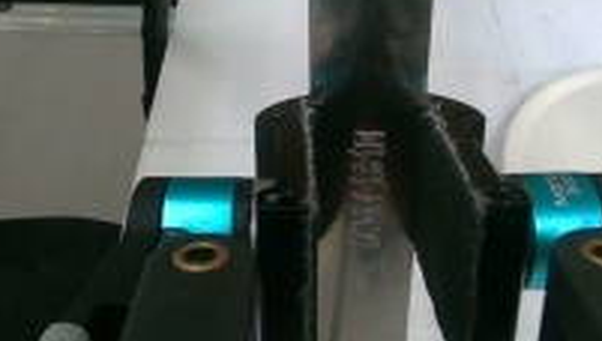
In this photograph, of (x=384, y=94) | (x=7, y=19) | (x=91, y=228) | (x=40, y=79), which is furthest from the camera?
(x=7, y=19)

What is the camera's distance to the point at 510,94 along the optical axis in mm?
438

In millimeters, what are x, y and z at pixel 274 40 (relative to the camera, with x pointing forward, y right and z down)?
(475, -20, -96)

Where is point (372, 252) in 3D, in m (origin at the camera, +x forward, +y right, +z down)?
(0.112, 0.012, 0.014)

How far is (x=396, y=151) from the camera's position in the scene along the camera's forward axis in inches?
4.15

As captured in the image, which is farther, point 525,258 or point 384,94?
point 384,94

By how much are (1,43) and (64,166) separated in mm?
428

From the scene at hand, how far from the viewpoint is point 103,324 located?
7.1 centimetres

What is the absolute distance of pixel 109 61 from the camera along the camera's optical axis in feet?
4.678

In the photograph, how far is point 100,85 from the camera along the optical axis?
1.377m

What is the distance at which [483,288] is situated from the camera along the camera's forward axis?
0.077 meters

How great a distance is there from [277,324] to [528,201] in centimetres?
3.3

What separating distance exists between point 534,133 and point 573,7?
0.514 ft

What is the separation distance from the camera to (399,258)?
11.3 centimetres

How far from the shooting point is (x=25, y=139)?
1.282m

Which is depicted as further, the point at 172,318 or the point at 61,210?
the point at 61,210

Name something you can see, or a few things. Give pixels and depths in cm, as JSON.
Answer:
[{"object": "spatula", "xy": [366, 160], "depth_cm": 10.6}]

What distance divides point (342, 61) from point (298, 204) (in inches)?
1.36
